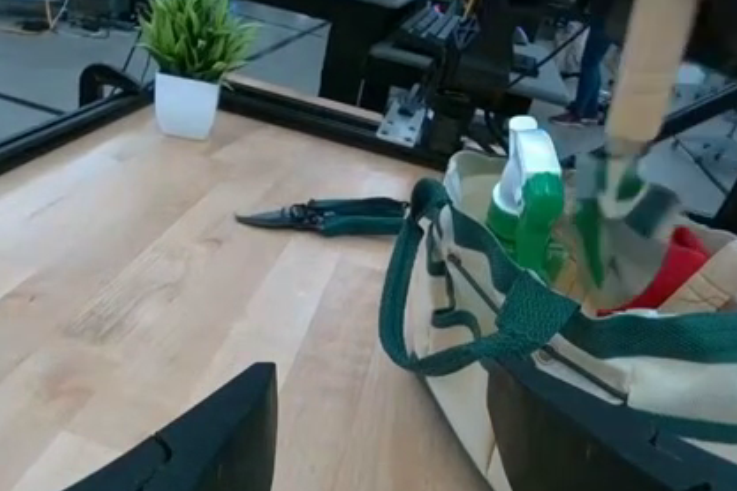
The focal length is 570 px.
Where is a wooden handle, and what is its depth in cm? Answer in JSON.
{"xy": [665, 6], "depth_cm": 17.9}
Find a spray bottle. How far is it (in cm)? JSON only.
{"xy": [527, 196], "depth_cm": 22.2}
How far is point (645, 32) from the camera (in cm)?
18.5
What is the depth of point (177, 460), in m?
0.068
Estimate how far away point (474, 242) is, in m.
0.253
